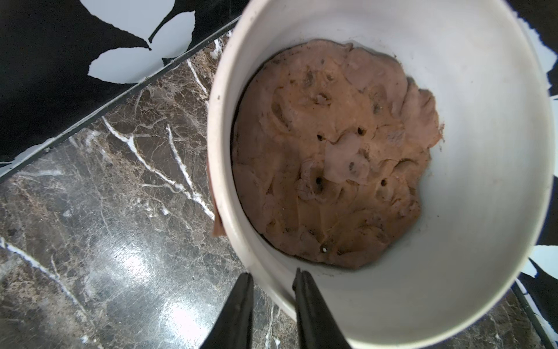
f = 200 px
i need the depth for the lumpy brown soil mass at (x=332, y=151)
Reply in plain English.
Somewhere near 0.154 meters.
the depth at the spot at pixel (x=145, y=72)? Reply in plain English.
0.252 meters or so.
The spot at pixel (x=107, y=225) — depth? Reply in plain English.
The spot at pixel (x=107, y=225) sits about 0.233 meters away.
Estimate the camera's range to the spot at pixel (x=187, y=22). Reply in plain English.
0.250 meters, roughly.
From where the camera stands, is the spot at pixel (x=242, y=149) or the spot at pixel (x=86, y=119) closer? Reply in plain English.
The spot at pixel (x=242, y=149), it seems.
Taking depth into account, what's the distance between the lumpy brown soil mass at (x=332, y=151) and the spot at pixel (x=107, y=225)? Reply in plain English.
They're about 0.267 meters apart.
